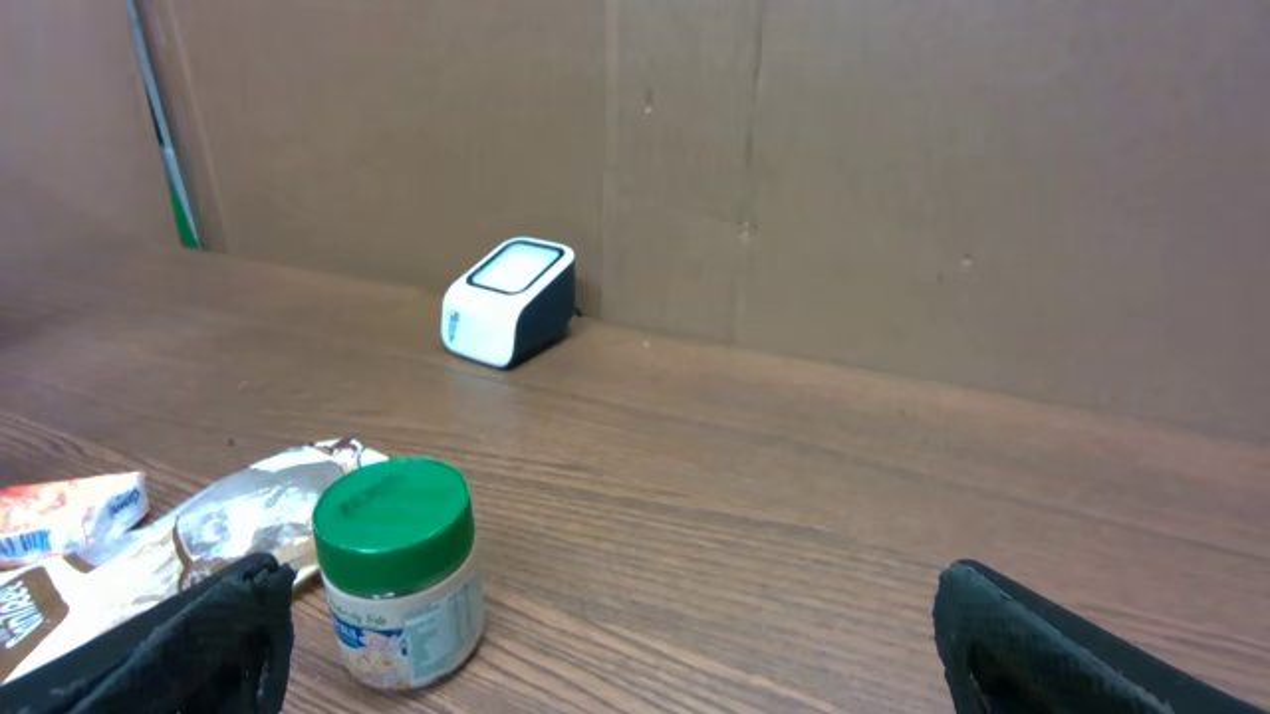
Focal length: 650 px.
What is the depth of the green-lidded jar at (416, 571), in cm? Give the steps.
Real size ≈ 6.0 cm
Opposite edges: (326, 585), (475, 562)
Size in pixels = √((475 − 326)² + (585 − 562)²) = 151 px
Depth = focal length × real size / size in pixels = 650 × 6.0 / 151 = 25.8 cm
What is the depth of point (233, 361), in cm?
58.8
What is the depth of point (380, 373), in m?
0.574
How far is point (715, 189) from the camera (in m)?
0.603
